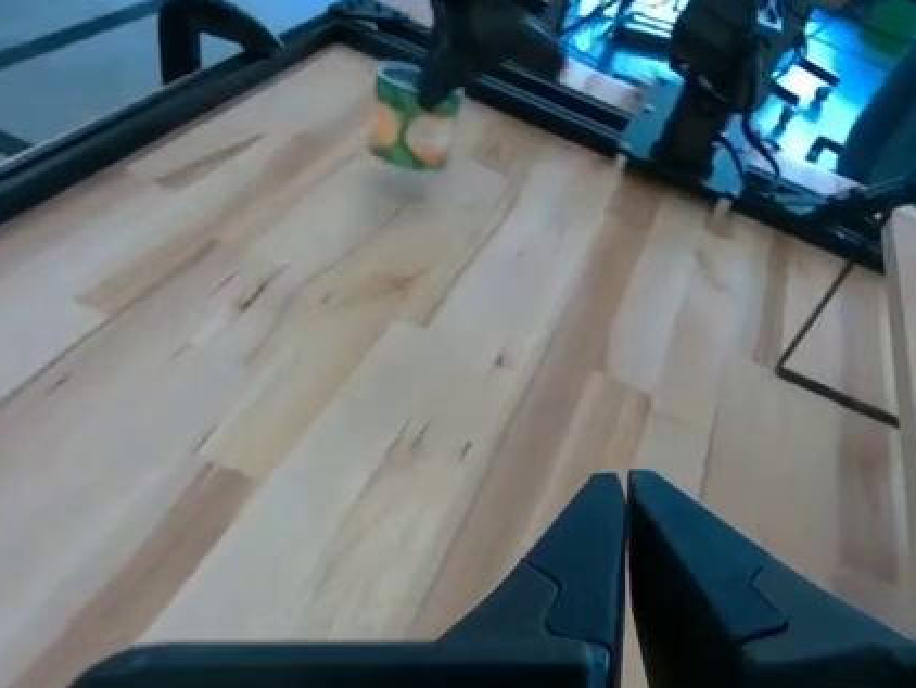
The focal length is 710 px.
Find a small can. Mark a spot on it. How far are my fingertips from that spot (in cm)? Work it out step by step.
Where the fingertips would meet: pixel (623, 503), depth ≈ 11.0 cm
Small can: pixel (409, 131), depth ≈ 50.9 cm
Forward = object depth - fingertip depth = 50.9 - 11.0 = 39.9 cm
Right of the fingertips ≈ -11.8 cm
Down from the fingertips ≈ -20.0 cm
Total distance = √(forward² + right² + down²) = √(39.9² + (-11.8)² + (-20.0)²) = 46.2 cm
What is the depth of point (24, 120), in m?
1.84
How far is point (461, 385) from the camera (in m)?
0.44
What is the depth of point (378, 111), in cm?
51.2
